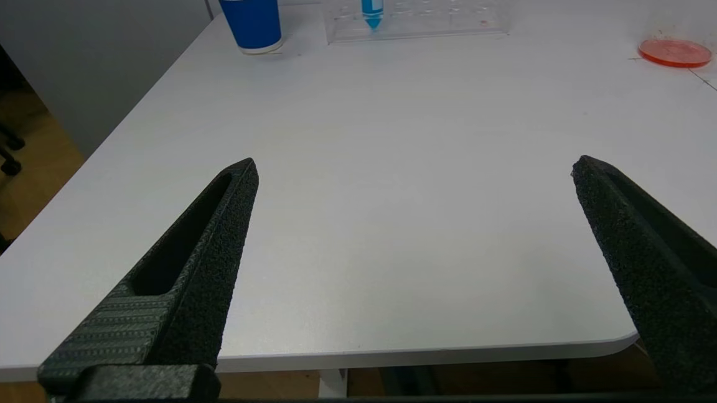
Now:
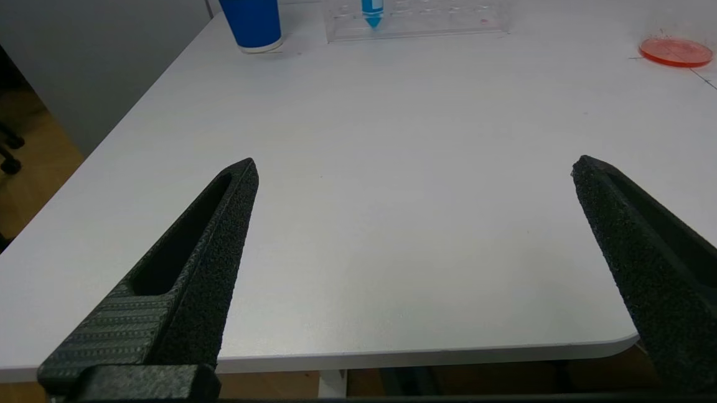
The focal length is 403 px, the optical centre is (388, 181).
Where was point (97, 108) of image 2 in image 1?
[97, 109]
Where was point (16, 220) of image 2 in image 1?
[17, 221]
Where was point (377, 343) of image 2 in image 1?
[377, 342]
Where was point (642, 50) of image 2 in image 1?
[641, 50]
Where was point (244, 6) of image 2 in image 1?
[245, 7]
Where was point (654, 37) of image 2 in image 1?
[653, 37]
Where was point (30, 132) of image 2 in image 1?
[31, 133]
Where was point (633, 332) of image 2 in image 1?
[632, 331]
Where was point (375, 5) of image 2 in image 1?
[375, 6]
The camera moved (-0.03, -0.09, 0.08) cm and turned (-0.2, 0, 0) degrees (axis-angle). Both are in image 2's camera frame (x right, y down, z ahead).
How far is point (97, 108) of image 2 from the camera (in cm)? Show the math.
Match in image 1: (97, 109)
Lens distortion: small
With the camera's turn undone = (97, 109) rotated by (0.2, 0, 0) degrees = (97, 108)
Parallax in x = 97 - 97 = 0 px, too small to triangulate
Estimated depth ≈ 88.6 cm
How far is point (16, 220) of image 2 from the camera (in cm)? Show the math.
Match in image 1: (17, 221)
Lens distortion: small
With the camera's turn undone = (17, 221) rotated by (0.2, 0, 0) degrees = (17, 220)
Parallax in x = 17 - 16 = 1 px, too small to triangulate
Estimated depth ≈ 147.0 cm
